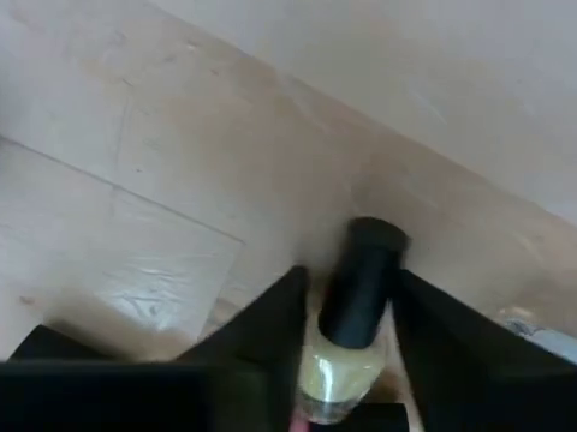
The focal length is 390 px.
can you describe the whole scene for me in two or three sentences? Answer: a black gripper reaches in from the bottom over a pale, beige-looking surface, with a small bottle-like thing with a black top between its jaws. there's a thin line forming a corner on the surface at the left, and a clear and whitish object is partly in view at the right edge. the picture is a bit blurry.
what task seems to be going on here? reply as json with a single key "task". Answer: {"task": "gripping a small bottle-like object"}
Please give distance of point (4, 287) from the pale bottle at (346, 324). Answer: 9.8 centimeters
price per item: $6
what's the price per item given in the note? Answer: $6 per item
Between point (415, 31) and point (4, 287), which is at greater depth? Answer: point (4, 287)
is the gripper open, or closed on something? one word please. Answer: closed
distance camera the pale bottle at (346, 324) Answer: 9.9 centimeters
